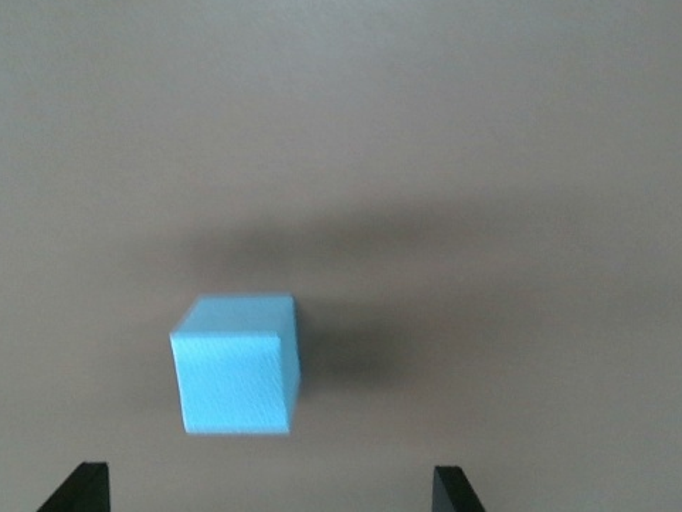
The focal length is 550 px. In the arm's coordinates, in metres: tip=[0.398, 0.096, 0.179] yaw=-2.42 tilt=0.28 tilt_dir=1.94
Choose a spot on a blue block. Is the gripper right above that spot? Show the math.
Blue block: pixel (236, 341)
Going straight down, the gripper lands at: (317, 274)
Offset right in the image: about -0.030 m
Offset up in the image: about -0.001 m
Image right, in the arm's axes = (cos(yaw), sin(yaw)) = (cos(-2.42), sin(-2.42)) = (-0.751, -0.661)
Image up, in the arm's axes = (-sin(yaw), cos(yaw)) = (0.661, -0.751)
Move = offset right * image right + offset up * image up = -0.030 * (-0.751, -0.661) + (-0.001) * (0.661, -0.751) = (0.022, 0.021) m
New position = tip + move = (0.398, 0.096) + (0.022, 0.021) = (0.420, 0.117) m
Distance to move = sqrt(0.022^2 + 0.021^2) = 0.030 m
Lined up (within 0.02 m)? 0.030 >= 0.02, so no
